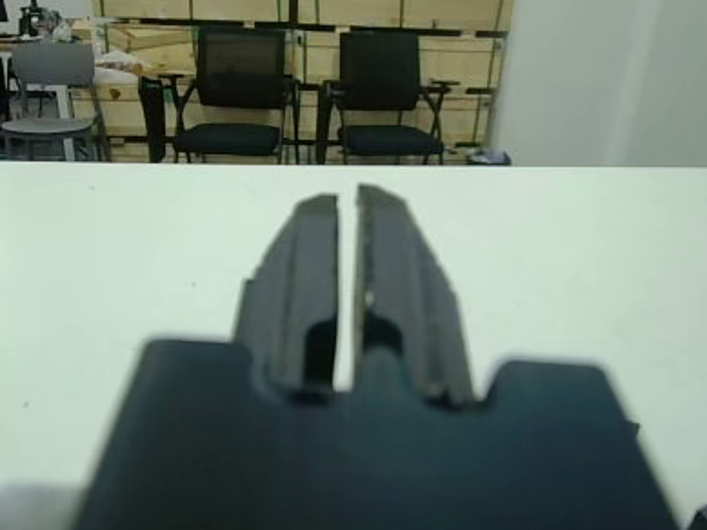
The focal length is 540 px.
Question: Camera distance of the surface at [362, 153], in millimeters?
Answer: 2417 mm

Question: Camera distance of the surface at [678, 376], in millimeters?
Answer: 301 mm

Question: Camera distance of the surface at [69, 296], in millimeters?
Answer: 354 mm

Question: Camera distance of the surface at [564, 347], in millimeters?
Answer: 324 mm

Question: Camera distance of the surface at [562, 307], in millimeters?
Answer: 369 mm

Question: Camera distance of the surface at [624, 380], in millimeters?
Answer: 298 mm

